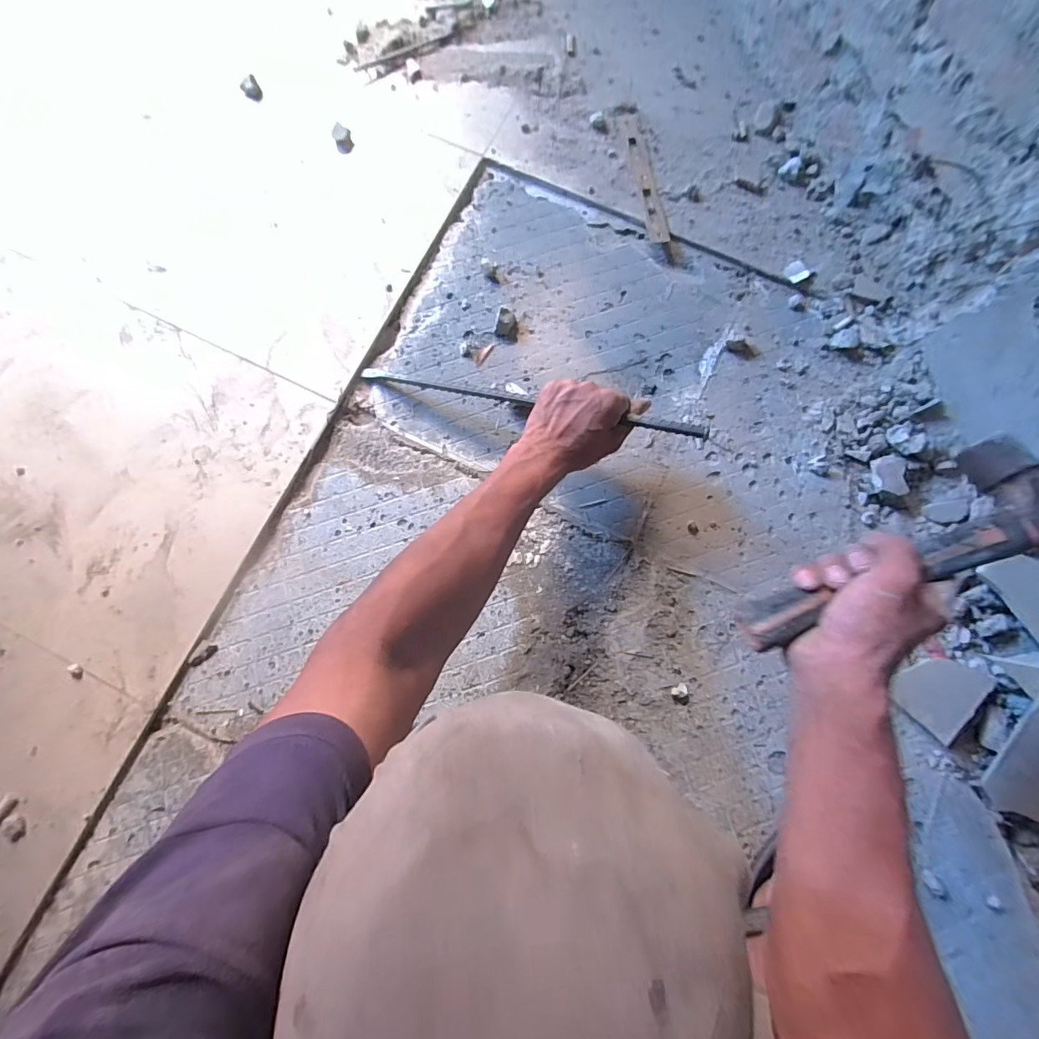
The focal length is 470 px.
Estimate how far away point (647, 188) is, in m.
0.615
